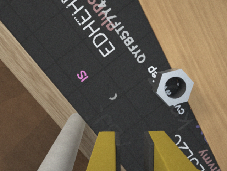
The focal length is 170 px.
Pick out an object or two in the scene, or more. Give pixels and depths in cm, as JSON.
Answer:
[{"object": "nut", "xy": [181, 90], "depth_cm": 13.8}]

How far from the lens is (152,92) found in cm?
14.6

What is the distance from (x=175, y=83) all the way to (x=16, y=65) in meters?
0.862

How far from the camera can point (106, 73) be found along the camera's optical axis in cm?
14.2

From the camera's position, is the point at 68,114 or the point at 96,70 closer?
the point at 96,70

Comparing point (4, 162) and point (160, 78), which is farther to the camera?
point (4, 162)

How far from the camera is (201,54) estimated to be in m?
0.142

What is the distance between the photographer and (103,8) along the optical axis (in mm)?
134

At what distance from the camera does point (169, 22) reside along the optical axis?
137 millimetres

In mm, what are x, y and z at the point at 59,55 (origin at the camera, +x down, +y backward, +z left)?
(-24, -137, 43)

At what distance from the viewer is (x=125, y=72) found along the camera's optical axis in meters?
0.142

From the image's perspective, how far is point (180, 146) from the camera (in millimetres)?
155

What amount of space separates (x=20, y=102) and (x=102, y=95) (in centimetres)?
69.9

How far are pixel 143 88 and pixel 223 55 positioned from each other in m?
0.071

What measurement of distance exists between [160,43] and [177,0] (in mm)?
35

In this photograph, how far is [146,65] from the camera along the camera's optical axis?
0.467ft

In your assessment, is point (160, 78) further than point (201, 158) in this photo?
No

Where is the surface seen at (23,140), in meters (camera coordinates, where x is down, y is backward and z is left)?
(0.191, -0.594, 0.311)
